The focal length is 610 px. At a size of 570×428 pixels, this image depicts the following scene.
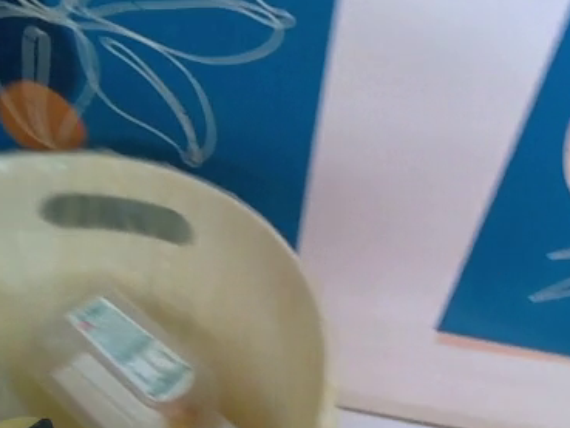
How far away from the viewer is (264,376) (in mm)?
355

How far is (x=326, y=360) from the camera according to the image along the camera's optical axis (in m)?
0.27

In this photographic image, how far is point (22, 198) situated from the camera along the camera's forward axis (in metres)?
0.36

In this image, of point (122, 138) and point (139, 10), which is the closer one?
point (139, 10)

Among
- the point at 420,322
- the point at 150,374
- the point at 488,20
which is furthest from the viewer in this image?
the point at 420,322

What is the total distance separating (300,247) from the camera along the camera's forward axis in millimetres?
465

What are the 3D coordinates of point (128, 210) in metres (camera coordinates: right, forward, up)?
(-0.092, 0.374, 0.002)

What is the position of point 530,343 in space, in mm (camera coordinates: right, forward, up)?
(204, 486, -108)

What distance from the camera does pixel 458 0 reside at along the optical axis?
1.048 feet

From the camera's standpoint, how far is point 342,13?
1.112 feet

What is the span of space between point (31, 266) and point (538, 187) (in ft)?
1.06

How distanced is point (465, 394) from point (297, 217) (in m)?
0.25

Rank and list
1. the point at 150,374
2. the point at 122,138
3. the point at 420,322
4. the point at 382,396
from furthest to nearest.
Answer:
the point at 382,396 → the point at 420,322 → the point at 122,138 → the point at 150,374

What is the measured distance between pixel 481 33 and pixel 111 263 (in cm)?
26.2

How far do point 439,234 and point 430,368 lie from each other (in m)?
0.16

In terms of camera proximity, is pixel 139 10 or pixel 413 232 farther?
pixel 413 232

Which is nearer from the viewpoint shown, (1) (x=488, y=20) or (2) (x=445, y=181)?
(1) (x=488, y=20)

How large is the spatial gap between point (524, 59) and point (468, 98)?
0.127ft

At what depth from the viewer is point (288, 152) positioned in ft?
1.34

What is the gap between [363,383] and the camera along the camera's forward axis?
0.56m

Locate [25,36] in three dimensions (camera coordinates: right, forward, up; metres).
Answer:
(-0.159, 0.393, 0.110)

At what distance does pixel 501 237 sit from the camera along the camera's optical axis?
0.42 m

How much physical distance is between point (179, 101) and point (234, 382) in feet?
0.59
